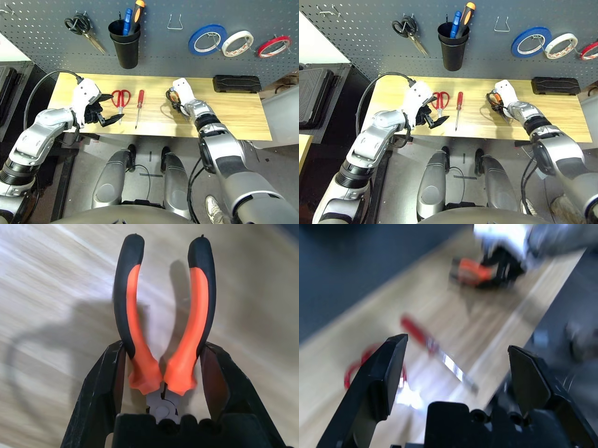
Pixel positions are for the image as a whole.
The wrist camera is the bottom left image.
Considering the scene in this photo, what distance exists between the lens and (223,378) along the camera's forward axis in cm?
8.8

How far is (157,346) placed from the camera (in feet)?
0.440

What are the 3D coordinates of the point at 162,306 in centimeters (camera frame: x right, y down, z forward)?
(0.9, -2.1, 13.4)

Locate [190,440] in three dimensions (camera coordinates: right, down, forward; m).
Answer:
(0.012, 0.031, 0.056)

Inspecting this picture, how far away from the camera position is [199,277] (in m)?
0.103

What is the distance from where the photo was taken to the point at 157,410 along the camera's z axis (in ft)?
0.406

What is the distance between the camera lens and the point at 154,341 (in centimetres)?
13.4

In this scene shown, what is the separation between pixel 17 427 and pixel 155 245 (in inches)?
5.97

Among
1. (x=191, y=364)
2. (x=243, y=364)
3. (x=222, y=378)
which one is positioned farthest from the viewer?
(x=243, y=364)

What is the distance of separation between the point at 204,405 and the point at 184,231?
0.131 meters

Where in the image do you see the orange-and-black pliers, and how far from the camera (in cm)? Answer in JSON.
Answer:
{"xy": [132, 308], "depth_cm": 10.7}

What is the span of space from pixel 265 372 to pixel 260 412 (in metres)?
0.094

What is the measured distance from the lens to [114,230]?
0.419 ft

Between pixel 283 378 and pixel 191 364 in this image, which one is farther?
pixel 283 378

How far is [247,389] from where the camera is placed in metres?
0.081

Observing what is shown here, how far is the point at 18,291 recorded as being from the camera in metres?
0.118

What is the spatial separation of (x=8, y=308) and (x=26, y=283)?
0.062 ft

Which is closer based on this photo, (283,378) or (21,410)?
(21,410)
